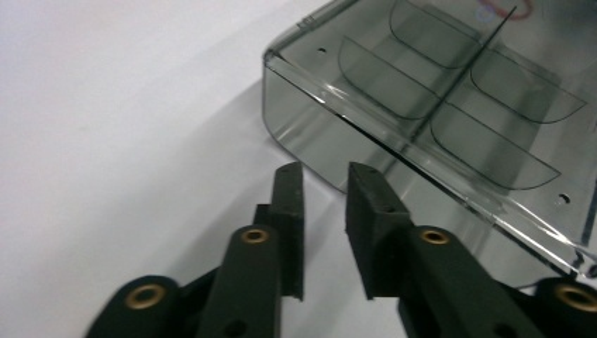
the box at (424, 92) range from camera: 186mm
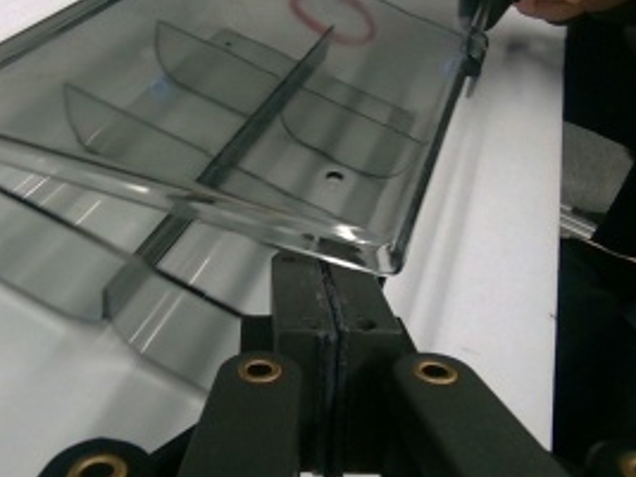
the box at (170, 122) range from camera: 205mm
